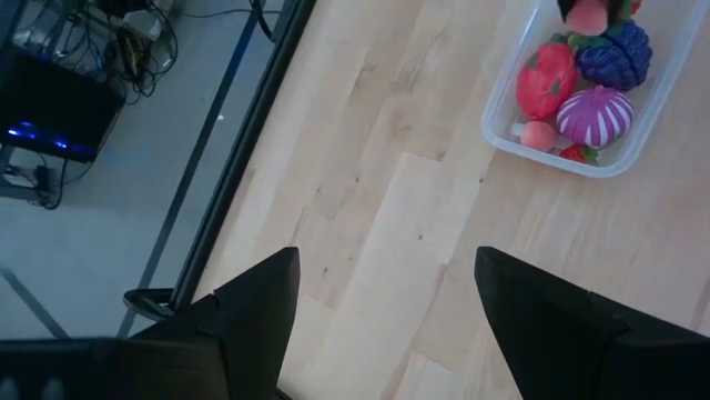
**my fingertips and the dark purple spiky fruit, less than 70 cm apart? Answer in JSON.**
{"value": true}

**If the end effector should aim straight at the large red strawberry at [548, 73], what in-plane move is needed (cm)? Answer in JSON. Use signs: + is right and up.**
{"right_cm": 15.4, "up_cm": 5.5}

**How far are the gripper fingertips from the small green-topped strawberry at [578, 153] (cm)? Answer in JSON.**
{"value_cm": 27.5}

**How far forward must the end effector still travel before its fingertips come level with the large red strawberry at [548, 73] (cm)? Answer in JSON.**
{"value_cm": 23.2}

